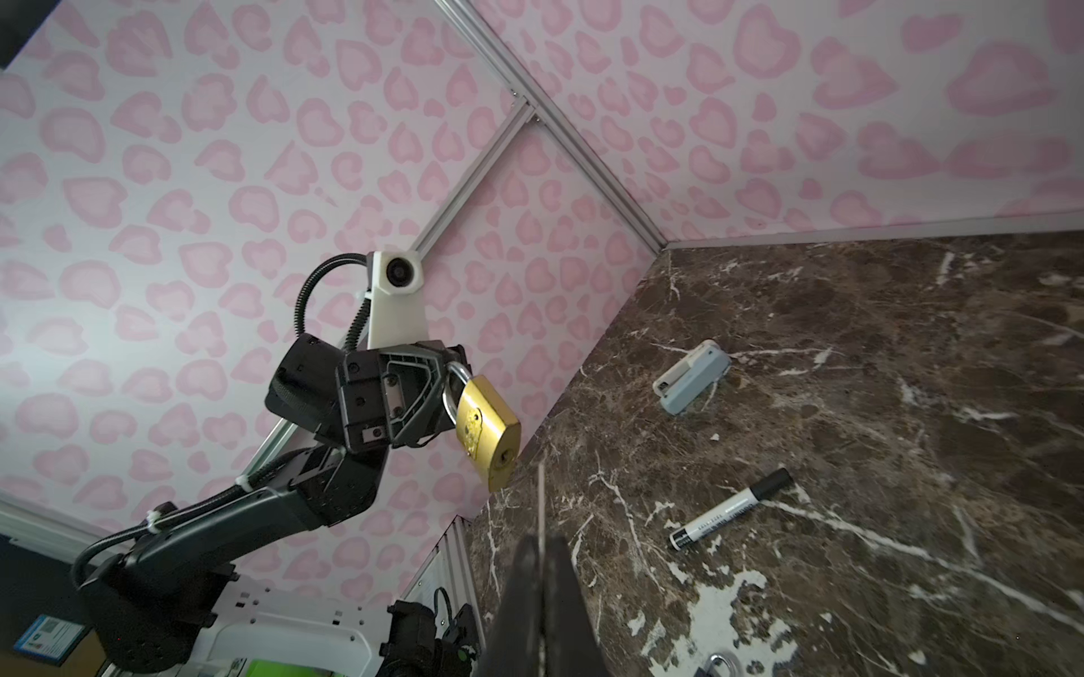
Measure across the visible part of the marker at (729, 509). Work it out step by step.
Physical size: about 13.6 cm
Edges: (672, 544), (789, 474)
Apparent size = sqrt((789 - 672)^2 + (544 - 474)^2) = 136 px
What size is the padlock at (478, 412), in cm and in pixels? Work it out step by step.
Physical size: about 7.1 cm
Edges: (449, 362), (512, 470)
Apparent size = sqrt((512 - 449)^2 + (470 - 362)^2) = 125 px
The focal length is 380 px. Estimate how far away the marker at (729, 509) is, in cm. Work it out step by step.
Depth = focal length * physical size / apparent size = 380 * 13.6 / 136 = 38.0 cm
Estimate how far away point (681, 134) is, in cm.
57.7
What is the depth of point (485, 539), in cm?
71.3
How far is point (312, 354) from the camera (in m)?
0.331
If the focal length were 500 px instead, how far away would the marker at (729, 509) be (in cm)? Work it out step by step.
Depth = focal length * physical size / apparent size = 500 * 13.6 / 136 = 50.0 cm
